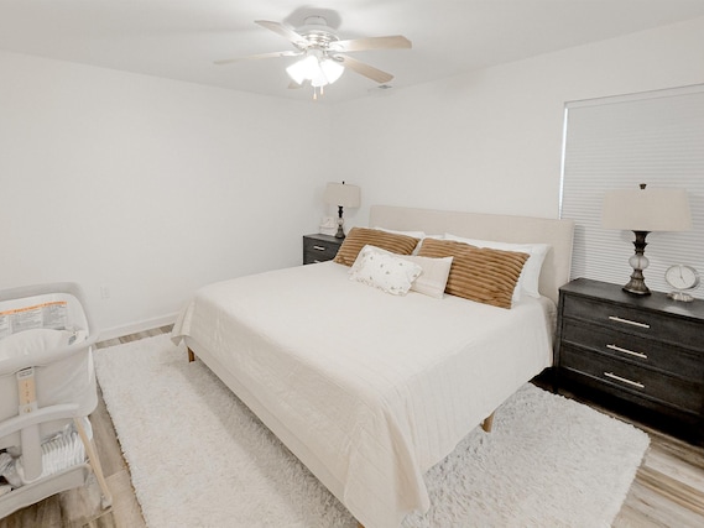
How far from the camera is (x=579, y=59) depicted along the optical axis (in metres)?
2.75

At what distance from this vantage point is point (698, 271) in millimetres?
2370

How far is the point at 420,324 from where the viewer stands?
2.24 m

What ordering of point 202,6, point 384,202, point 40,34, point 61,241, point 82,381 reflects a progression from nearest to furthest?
1. point 82,381
2. point 202,6
3. point 40,34
4. point 61,241
5. point 384,202

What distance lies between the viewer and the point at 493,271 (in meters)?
2.68

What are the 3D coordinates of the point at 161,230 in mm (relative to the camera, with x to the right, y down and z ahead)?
(-1874, -329, 3976)

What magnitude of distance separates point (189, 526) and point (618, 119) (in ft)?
11.2

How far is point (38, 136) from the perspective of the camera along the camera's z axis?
3.25 meters

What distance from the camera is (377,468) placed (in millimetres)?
1487

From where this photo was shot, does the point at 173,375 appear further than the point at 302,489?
Yes

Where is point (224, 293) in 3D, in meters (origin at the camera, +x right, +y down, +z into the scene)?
(-0.90, 0.21, 2.85)

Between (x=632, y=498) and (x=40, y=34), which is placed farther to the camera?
(x=40, y=34)

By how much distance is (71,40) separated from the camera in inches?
110

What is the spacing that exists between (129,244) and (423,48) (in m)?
3.11

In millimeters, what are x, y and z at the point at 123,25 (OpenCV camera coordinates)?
(-1421, -1487, 2519)

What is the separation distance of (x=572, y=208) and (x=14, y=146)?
14.1 feet

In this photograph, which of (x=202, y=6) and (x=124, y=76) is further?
(x=124, y=76)

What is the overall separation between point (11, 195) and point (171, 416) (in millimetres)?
2252

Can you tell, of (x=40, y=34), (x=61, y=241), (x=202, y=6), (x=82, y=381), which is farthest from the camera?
(x=61, y=241)

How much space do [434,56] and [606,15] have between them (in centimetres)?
113

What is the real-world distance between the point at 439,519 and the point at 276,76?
356 centimetres

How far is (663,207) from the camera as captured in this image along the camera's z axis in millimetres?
2221

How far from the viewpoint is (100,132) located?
3521mm
